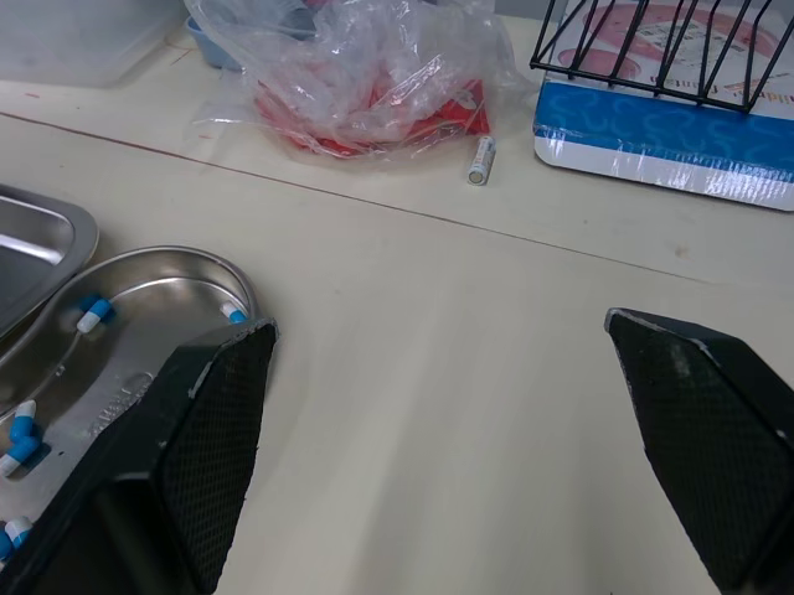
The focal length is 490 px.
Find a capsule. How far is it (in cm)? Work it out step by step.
Location: (26, 412)
Edge pixels: (20, 439), (25, 402)
Span in the image = sqrt((25 - 20)**2 + (439 - 402)**2) = 37 px
Actual span ~ 1.7 cm
Depth = focal length * actual span / span in the image = 490 * 1.7 / 37 = 22.5 cm
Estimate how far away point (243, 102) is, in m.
0.42
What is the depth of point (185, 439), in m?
0.06
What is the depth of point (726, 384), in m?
0.07
